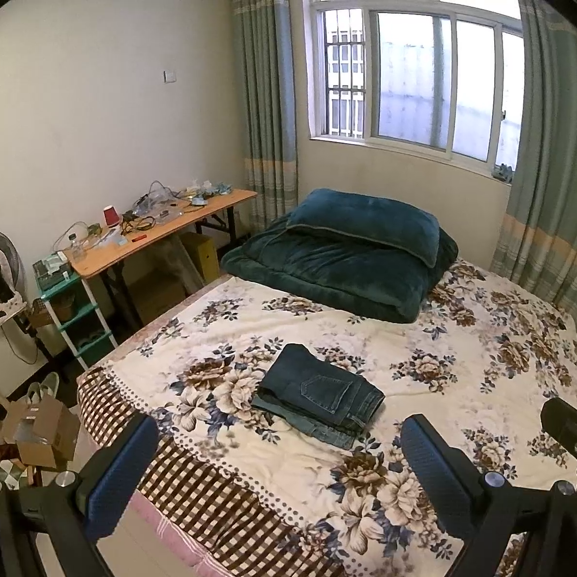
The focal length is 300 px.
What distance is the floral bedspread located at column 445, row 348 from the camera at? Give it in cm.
The z-distance from the camera to the floral bedspread located at column 445, row 348 is 99.4 centimetres.
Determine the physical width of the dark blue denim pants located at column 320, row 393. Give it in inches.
The dark blue denim pants located at column 320, row 393 is approximately 8.5 inches in width.
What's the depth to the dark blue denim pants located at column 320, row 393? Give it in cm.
In this image, the depth of the dark blue denim pants located at column 320, row 393 is roughly 78.4 centimetres.
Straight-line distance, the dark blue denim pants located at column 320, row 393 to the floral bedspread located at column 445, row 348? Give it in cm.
Measured in 3D, the distance from the dark blue denim pants located at column 320, row 393 to the floral bedspread located at column 445, row 348 is 56.2 centimetres.
